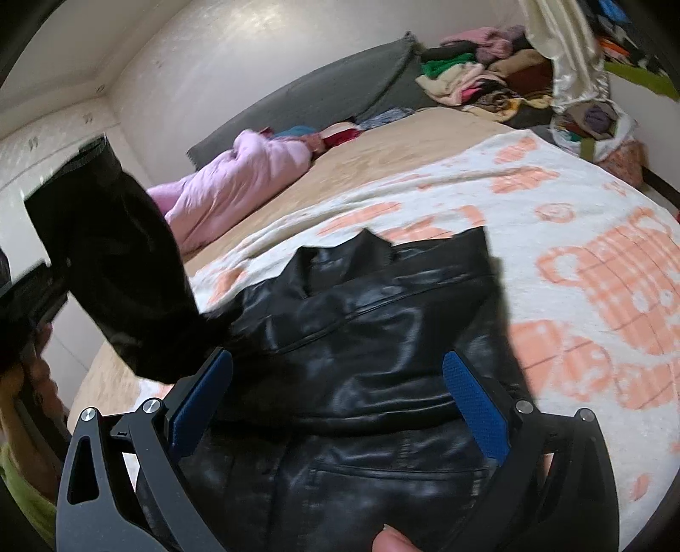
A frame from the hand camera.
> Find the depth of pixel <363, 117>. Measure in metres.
1.622 m or so.
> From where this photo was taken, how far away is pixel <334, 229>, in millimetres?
The depth is 523 mm.
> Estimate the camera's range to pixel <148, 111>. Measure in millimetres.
It's 1729 mm away.
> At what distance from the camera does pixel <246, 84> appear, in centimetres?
It's roughly 166.0 cm from the lens.
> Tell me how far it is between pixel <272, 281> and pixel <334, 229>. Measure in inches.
My estimate is 6.8 in.
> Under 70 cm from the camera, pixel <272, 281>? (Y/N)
Y.
